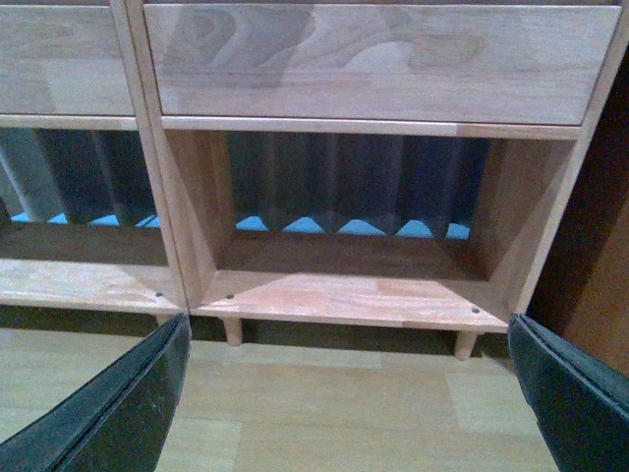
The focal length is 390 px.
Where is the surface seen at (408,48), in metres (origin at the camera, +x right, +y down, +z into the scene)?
(0.106, -0.217, 0.441)

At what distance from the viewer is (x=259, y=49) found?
45.5cm

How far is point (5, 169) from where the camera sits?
893 millimetres

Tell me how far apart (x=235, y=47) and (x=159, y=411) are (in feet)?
1.510

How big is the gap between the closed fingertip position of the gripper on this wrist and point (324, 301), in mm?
653

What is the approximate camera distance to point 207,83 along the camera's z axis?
483 millimetres

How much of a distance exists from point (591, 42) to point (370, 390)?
60.8 centimetres

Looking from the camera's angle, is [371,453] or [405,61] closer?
[405,61]

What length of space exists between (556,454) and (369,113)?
1.460ft

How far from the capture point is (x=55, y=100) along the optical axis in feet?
1.682

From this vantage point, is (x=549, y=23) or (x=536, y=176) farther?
(x=536, y=176)

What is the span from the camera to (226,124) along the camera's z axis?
0.511 metres

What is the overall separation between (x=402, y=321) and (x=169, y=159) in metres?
0.470

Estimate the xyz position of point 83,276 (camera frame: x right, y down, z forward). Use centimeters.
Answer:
(-47.7, 7.6, 80.1)

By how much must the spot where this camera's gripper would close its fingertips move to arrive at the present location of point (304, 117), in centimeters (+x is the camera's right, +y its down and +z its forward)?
(-2.1, -17.6, 38.9)

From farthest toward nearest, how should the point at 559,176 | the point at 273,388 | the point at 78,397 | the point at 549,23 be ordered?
the point at 273,388 → the point at 559,176 → the point at 549,23 → the point at 78,397

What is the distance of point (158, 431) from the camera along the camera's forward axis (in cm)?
8.6

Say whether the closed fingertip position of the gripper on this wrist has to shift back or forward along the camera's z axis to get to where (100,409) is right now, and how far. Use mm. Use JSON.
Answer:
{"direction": "back", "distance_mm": 33}

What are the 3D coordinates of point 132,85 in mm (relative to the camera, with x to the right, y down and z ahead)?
(-217, -185, 463)

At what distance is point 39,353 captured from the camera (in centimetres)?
76.8

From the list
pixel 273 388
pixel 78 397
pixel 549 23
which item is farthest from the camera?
pixel 273 388

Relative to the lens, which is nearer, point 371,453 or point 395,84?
point 395,84

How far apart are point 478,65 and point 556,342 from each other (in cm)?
44.5

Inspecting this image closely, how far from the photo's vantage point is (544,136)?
0.480 metres

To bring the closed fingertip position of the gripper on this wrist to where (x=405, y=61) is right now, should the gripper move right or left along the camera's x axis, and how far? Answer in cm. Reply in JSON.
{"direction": "right", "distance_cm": 9.7}

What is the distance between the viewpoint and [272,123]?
0.499 metres
